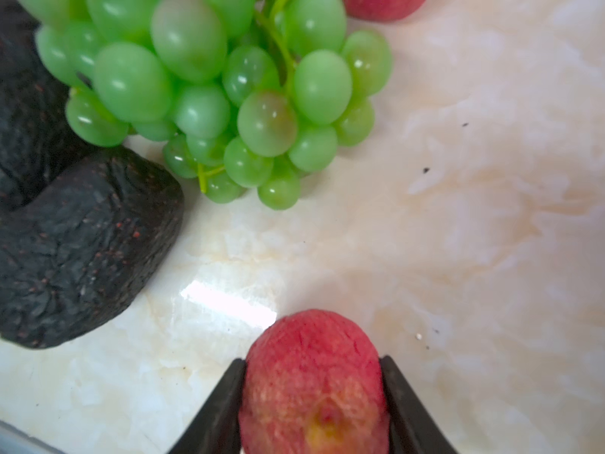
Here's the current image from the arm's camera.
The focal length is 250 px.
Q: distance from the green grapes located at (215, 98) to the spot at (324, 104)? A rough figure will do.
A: 0.03 m
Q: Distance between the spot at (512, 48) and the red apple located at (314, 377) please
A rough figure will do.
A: 0.15 m
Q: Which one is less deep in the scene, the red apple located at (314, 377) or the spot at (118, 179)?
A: the red apple located at (314, 377)
